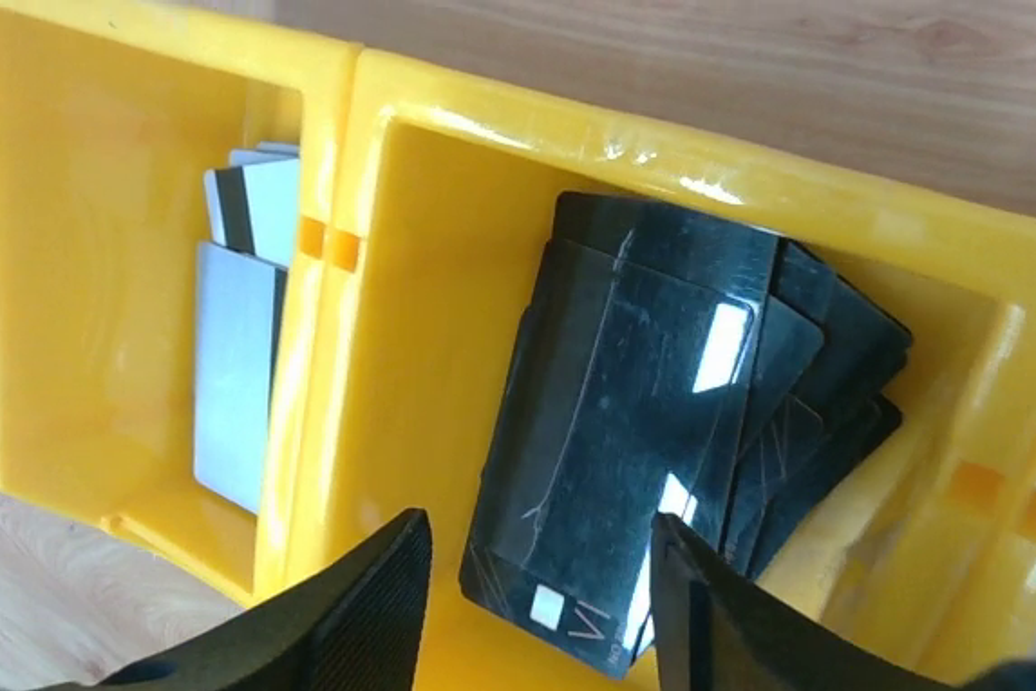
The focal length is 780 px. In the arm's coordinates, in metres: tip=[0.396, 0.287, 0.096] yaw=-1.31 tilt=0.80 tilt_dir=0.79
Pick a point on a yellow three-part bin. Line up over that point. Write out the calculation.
Yellow three-part bin: pixel (118, 89)
Where the gripper would land: (636, 476)
Gap right in the image ≈ -0.134 m
Gap up in the image ≈ 0.096 m
Image right, in the arm's axes = (cos(yaw), sin(yaw)) = (cos(-1.31), sin(-1.31)) = (0.258, -0.966)
Image up, in the arm's axes = (-sin(yaw), cos(yaw)) = (0.966, 0.258)
Move = gap right · image right + gap up · image up = -0.134 · (0.258, -0.966) + 0.096 · (0.966, 0.258) = (0.058, 0.154) m
Goal = tip + move = (0.396, 0.287) + (0.058, 0.154) = (0.454, 0.441) m
Distance to move = √(0.058² + 0.154²) = 0.165 m
Lined up to begin with (within 0.02 m)? 0.165 ≥ 0.02, so no
